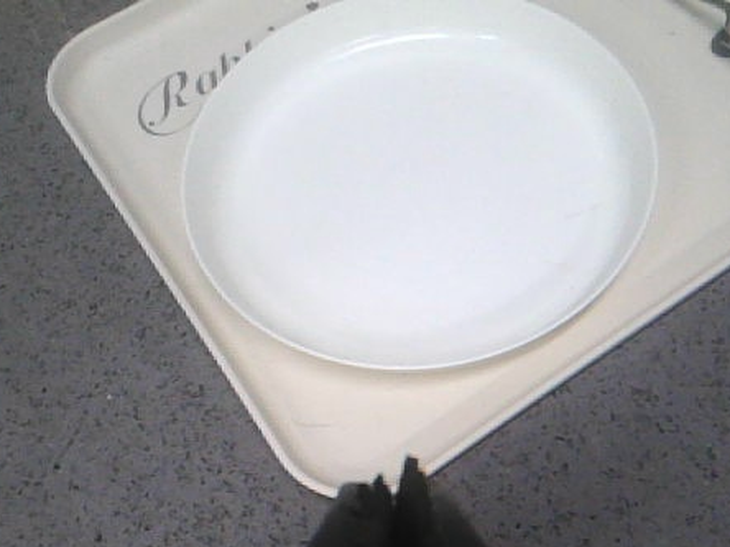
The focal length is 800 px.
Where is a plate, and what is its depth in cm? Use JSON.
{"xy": [420, 176], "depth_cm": 33.4}
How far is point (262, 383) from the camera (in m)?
0.300
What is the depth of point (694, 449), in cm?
27.5
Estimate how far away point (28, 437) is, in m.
0.302
